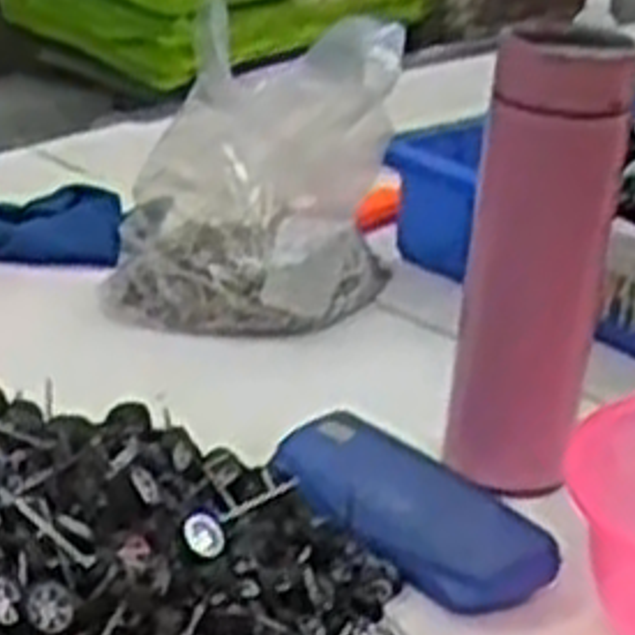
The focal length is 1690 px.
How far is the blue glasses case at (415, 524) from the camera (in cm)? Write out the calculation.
Opposite edges: (290, 431), (532, 595)
True span ≈ 13.6 cm
Span in pixels = √((532 - 290)² + (595 - 431)²) = 292 px
Depth = focal length · true span / span in pixels = 1690 · 13.6 / 292 = 78.7 cm
